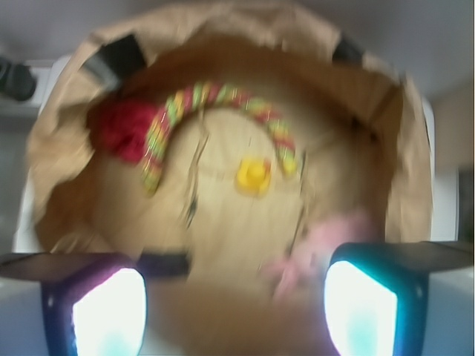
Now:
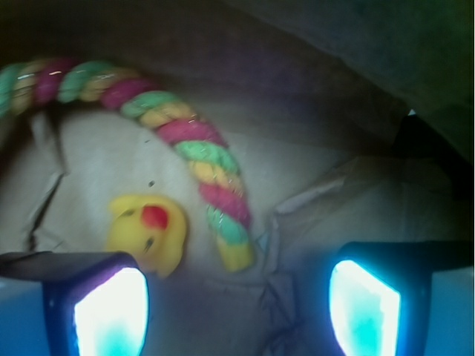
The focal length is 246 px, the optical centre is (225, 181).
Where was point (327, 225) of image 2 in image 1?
[328, 157]
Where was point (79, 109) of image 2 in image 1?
[213, 105]
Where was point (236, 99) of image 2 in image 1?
[287, 102]
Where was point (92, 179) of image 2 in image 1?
[221, 138]
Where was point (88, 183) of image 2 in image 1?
[219, 140]
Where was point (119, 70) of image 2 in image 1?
[241, 89]
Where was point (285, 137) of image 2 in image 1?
[309, 120]
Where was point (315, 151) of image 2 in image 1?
[322, 126]
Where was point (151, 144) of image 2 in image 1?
[249, 122]
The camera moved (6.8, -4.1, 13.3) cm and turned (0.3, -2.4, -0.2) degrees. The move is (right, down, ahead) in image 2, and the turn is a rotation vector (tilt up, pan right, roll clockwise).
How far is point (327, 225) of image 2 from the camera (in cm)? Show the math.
In image 1: (328, 157)
Lens distortion: small
With the camera's turn undone = (328, 157) rotated by (-0.3, 2.4, 0.2) degrees = (340, 158)
Parallax in y = 158 - 225 = -67 px
Pixels from centre = 158 - 181 = -23 px
Depth = (focal length * move down - pixels from centre * move ahead) / parallax = (246 * (-4.1) - (-23) * 13.3) / (-67) = (-1008.6 - (-305.9)) / (-67) = -702.7 / (-67) = 10.5 cm
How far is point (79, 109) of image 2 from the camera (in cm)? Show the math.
In image 1: (213, 105)
Lens distortion: too large to triangulate
Depth by eye ~ 11.5 cm
